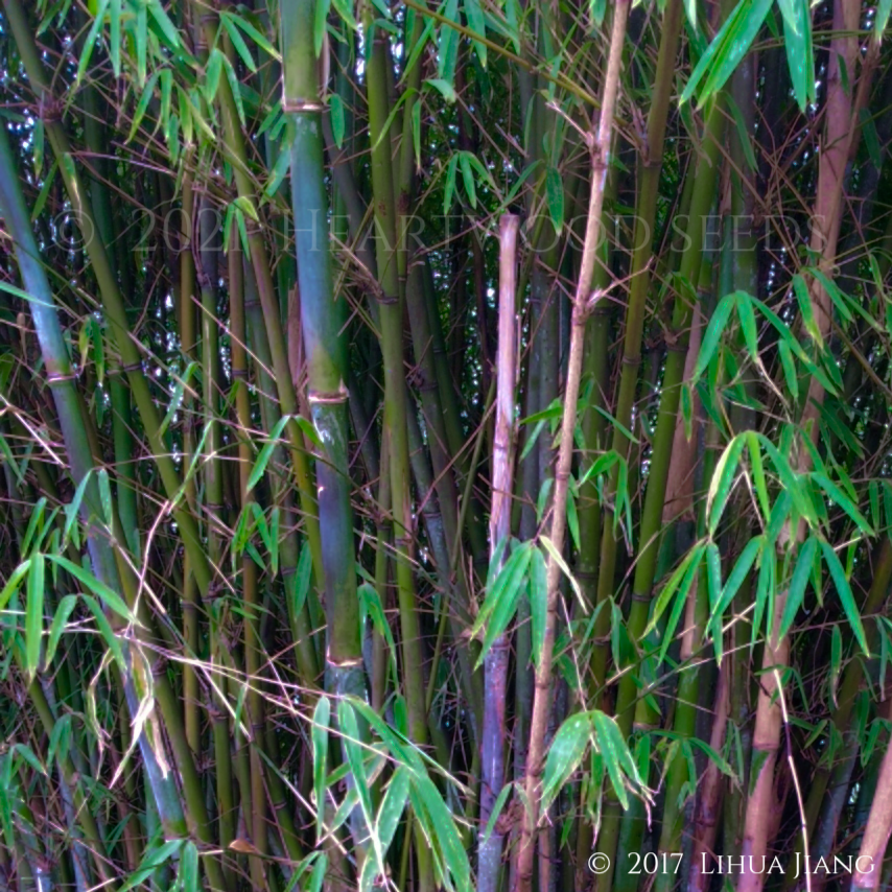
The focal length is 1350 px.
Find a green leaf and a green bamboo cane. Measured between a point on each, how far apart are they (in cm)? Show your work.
Green leaf: at (320, 758), depth ≈ 179.4 cm
Green bamboo cane: at (566, 432), depth ≈ 172.1 cm
Offset in the image plane ≈ 53.7 cm
Depth offset = 179.4 − 172.1 = 7.3 cm
Distance = √(offset in the image plane² + depth offset²) = √(53.7² + 7.3²) = 54.2 cm
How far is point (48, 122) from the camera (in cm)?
234.0
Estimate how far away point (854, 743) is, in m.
2.399
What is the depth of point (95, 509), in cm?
220.3
